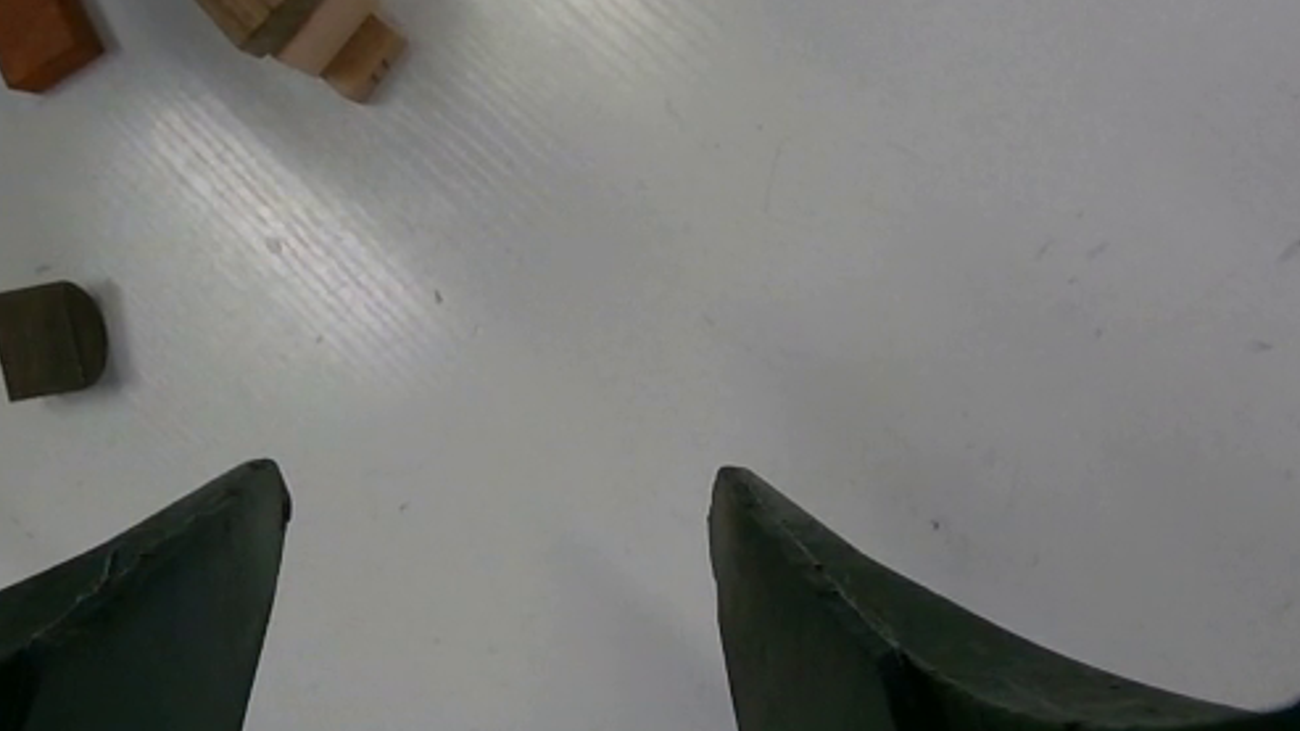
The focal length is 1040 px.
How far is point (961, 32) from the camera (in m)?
0.288
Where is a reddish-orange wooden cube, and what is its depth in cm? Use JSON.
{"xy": [38, 27], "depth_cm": 32.1}
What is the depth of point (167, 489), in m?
0.347
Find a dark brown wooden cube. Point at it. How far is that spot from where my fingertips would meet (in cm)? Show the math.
Where the fingertips would meet: at (493, 487), depth ≈ 14.9 cm
Dark brown wooden cube: at (48, 325), depth ≈ 32.9 cm
Forward = object depth − fingertip depth = 32.9 − 14.9 = 18.0 cm
Right of the fingertips ≈ -14.8 cm
Down from the fingertips ≈ -2.9 cm
Distance = √(forward² + right² + down²) = √(18.0² + (-14.8)² + (-2.9)²) = 23.5 cm
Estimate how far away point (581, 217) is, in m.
0.312
